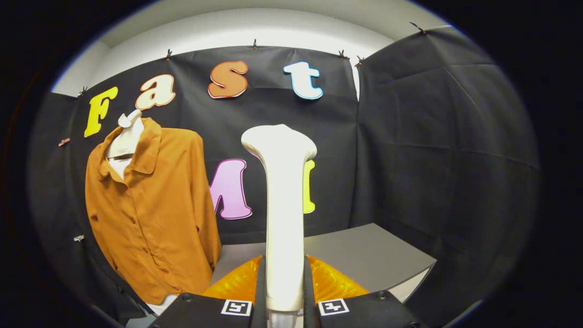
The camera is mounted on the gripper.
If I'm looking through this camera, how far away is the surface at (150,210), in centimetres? 30.4
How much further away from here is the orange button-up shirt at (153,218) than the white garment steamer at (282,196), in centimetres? 17.3
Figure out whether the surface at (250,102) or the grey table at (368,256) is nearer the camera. grey table at (368,256)
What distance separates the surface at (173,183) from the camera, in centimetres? 33.3
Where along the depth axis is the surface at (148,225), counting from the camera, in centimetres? 29.6
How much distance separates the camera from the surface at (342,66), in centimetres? 95.4
